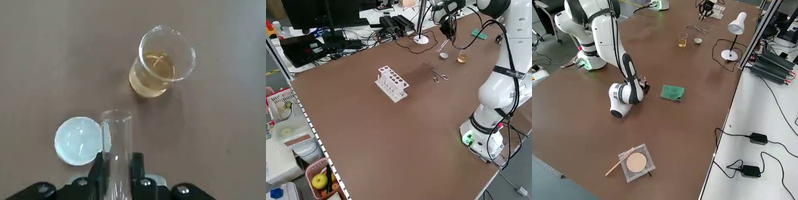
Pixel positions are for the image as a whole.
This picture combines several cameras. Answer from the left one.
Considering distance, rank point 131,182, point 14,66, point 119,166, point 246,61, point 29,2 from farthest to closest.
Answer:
point 246,61, point 29,2, point 14,66, point 119,166, point 131,182

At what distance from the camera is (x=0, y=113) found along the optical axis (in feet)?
1.055

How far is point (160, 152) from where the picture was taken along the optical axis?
0.357 metres

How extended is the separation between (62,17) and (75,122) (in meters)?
0.189

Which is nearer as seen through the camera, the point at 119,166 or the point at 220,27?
the point at 119,166

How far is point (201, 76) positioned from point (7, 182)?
34.9 centimetres

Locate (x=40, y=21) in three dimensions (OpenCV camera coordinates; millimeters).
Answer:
(-157, -131, 369)

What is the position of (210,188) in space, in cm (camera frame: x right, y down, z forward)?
(12.4, 14.2, 35.9)

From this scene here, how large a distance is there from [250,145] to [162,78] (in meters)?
0.225

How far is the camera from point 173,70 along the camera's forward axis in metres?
0.351

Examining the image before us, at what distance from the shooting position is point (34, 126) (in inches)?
12.87

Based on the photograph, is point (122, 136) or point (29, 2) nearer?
point (122, 136)

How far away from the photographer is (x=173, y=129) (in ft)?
1.217

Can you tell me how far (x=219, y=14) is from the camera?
1.491ft

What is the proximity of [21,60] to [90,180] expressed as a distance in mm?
298

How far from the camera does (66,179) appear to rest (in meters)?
0.319

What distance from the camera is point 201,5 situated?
1.478 ft
